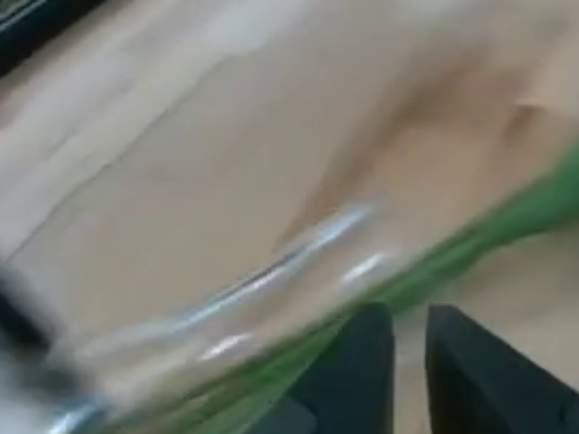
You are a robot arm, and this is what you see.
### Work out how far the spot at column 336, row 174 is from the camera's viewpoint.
309mm.

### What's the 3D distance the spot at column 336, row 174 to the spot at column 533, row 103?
99mm.

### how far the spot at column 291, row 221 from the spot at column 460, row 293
82mm.

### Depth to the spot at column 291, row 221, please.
293mm.

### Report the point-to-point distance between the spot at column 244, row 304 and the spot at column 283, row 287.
16mm.

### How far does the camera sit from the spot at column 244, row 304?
261mm.

